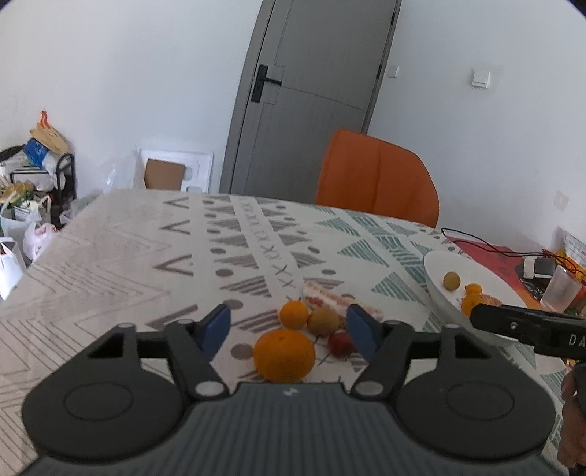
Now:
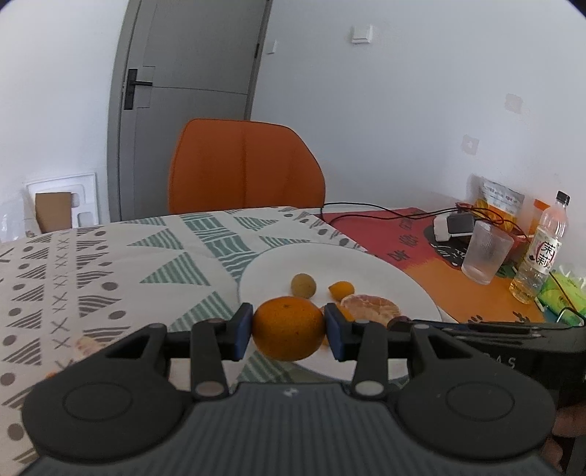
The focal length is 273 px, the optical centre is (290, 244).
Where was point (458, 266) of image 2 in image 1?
[538, 299]
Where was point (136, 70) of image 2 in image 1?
[266, 67]
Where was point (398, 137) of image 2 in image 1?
[503, 181]
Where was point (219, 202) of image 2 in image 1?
[354, 206]
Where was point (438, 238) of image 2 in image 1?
[525, 275]
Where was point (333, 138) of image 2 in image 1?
[445, 170]
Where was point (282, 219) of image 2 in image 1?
[420, 232]
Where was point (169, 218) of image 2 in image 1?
[334, 210]
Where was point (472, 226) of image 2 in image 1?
[552, 270]
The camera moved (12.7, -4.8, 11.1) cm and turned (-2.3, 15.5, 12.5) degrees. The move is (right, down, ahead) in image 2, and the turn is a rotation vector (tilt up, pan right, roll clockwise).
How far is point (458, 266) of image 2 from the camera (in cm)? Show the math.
Same point in image 1: (538, 299)
Lens distortion: too large to triangulate
Estimated depth ≈ 46.7 cm
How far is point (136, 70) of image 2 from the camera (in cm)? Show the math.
Same point in image 1: (266, 67)
Lens distortion: too large to triangulate
Estimated depth ≈ 106.4 cm
